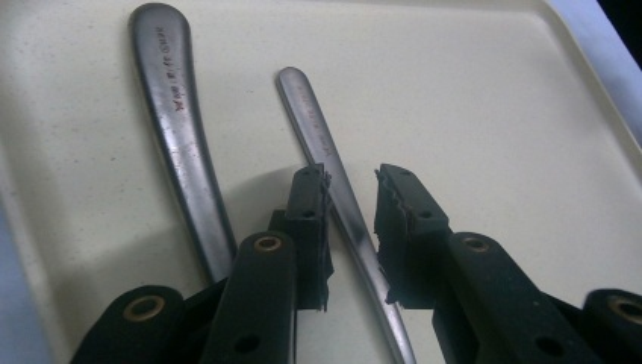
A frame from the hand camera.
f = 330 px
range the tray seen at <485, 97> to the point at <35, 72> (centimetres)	20.7
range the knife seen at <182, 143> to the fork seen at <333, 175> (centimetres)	5.2
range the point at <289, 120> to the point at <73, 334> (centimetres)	8.5
